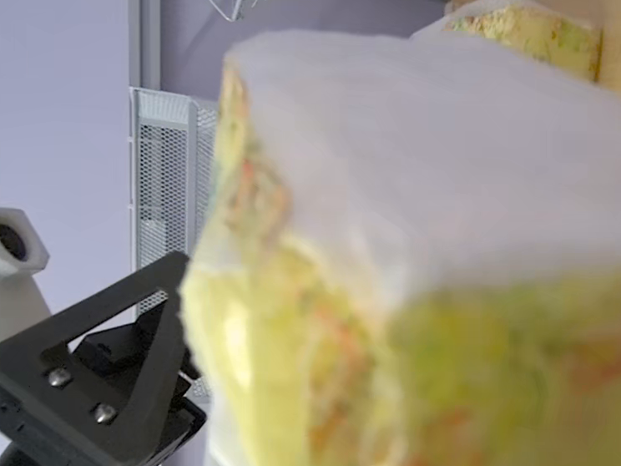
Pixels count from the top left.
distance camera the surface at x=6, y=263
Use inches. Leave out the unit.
11.9

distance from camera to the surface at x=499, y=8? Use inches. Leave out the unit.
7.5

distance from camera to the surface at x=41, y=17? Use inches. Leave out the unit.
27.5

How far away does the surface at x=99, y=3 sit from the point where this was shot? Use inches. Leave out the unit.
27.8

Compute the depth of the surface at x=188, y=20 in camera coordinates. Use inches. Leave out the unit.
28.7

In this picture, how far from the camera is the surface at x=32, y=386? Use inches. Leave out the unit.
9.0

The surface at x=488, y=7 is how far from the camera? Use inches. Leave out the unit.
7.7

